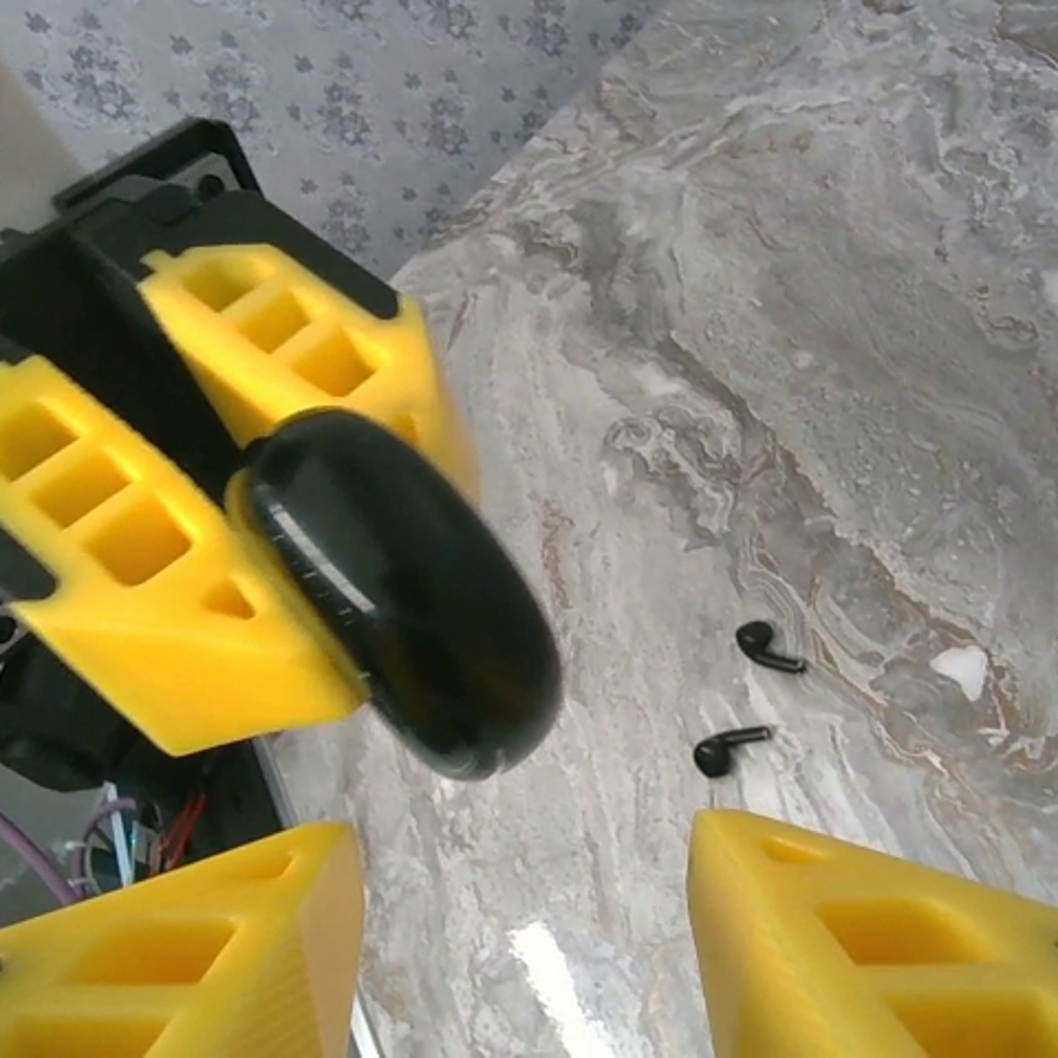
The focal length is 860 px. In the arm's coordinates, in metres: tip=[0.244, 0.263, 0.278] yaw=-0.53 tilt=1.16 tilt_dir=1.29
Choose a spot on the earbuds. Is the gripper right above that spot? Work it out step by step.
Earbuds: at (759, 640)
Going straight down, the gripper lands at: (923, 1055)
Offset right in the picture ≈ -0.024 m
Offset up in the picture ≈ 0.153 m
Picture right, in the arm's axes = (cos(yaw), sin(yaw)) = (cos(-0.53), sin(-0.53)) = (0.863, -0.506)
Picture up, in the arm's axes = (-sin(yaw), cos(yaw)) = (0.506, 0.863)
Move = offset right * picture right + offset up * picture up = -0.024 * (0.863, -0.506) + 0.153 * (0.506, 0.863) = (0.057, 0.144) m
New position = tip + move = (0.244, 0.263) + (0.057, 0.144) = (0.301, 0.407) m
Distance to move = sqrt(0.057^2 + 0.144^2) = 0.155 m
Lined up (within 0.02 m)? 0.155 >= 0.02, so no
